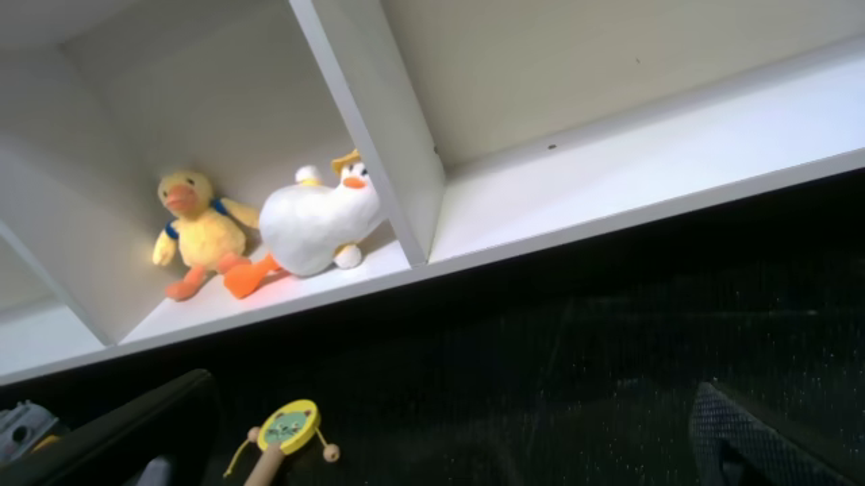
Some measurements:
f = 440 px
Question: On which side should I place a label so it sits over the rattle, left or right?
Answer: left

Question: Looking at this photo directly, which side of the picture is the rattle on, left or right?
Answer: left

